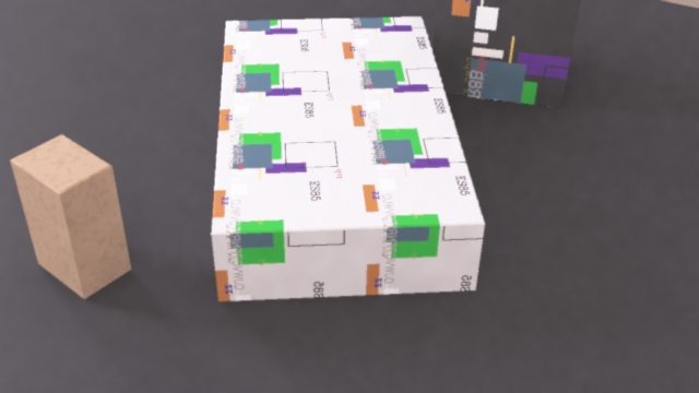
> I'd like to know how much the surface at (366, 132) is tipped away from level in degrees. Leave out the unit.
0
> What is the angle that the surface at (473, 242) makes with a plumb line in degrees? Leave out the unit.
0
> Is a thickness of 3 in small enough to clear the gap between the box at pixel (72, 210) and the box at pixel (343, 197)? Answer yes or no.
No.
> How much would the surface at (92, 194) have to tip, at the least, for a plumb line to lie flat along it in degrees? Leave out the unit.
0
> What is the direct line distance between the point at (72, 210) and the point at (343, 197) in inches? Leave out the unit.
5
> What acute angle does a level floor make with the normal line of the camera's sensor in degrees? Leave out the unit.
38
